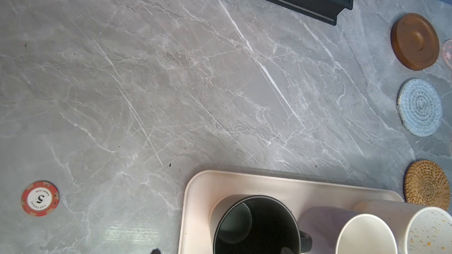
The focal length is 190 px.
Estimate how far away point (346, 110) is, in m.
0.347
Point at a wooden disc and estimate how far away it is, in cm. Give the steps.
Position in the image: (414, 41)
Edges: (402, 16), (427, 67)
Apparent size = sqrt((427 - 402)^2 + (67 - 16)^2) = 57 px
Actual size: about 10.8 cm
Depth = focal length * actual size / apparent size = 190 * 10.8 / 57 = 36.0 cm
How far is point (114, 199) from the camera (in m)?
0.259
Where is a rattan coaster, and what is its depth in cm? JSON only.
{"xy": [427, 184], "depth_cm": 35.9}
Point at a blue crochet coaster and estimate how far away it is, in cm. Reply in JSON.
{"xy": [420, 107], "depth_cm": 37.3}
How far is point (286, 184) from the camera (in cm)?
30.5
